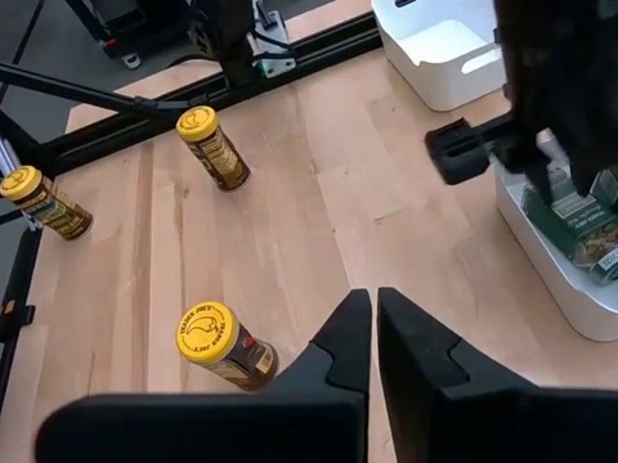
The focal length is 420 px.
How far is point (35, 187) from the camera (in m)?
0.520
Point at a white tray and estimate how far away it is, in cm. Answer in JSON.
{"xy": [605, 313], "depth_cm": 29.9}
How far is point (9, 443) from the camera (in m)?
0.438
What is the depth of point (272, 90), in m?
0.658
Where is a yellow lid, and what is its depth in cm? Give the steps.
Location: (207, 327)
Endpoints: (184, 355), (229, 310)
Size in pixels = √((229 − 184)² + (355 − 310)²) = 64 px
True size ≈ 4.7 cm
Distance = focal length × true size ÷ size in pixels = 420 × 4.7 ÷ 64 = 30.8 cm
